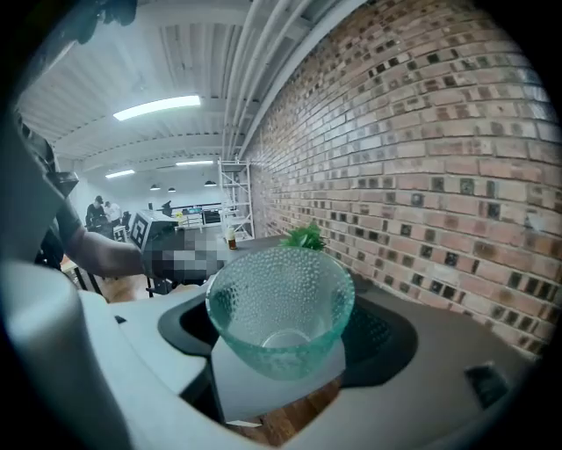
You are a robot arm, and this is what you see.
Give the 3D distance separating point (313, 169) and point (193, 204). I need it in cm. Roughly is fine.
They're about 516 centimeters apart.
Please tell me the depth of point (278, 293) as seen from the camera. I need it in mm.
About 101 millimeters from the camera.
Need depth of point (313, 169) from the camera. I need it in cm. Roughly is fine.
About 89 centimeters.
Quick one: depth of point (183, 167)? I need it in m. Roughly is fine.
The depth is 4.05 meters.
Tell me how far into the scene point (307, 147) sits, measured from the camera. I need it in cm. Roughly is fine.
Approximately 90 centimeters.
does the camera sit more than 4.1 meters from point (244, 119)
no
